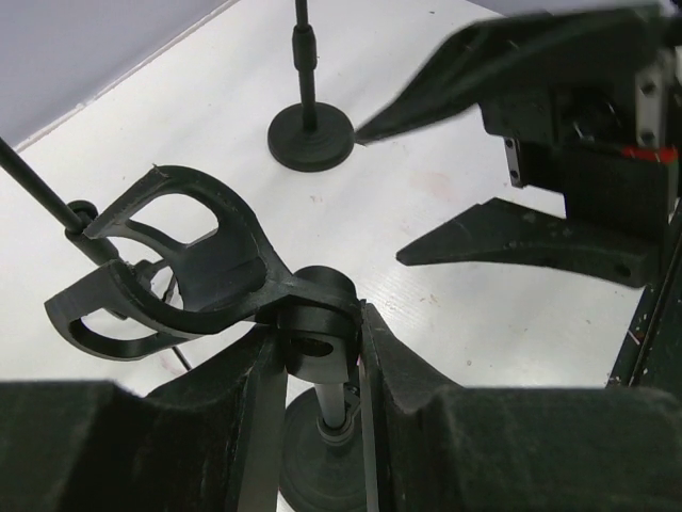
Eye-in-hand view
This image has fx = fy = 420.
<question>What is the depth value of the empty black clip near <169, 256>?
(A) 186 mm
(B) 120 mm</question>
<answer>(B) 120 mm</answer>
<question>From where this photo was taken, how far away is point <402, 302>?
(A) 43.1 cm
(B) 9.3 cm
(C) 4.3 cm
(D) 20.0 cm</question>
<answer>(A) 43.1 cm</answer>
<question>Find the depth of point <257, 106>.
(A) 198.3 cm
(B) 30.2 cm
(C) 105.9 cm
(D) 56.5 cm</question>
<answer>(D) 56.5 cm</answer>
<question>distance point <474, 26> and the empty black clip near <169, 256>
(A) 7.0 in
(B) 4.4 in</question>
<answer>(A) 7.0 in</answer>
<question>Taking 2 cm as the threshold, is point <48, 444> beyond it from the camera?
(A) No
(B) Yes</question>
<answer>(B) Yes</answer>
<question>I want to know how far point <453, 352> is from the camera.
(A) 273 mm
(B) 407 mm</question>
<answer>(B) 407 mm</answer>
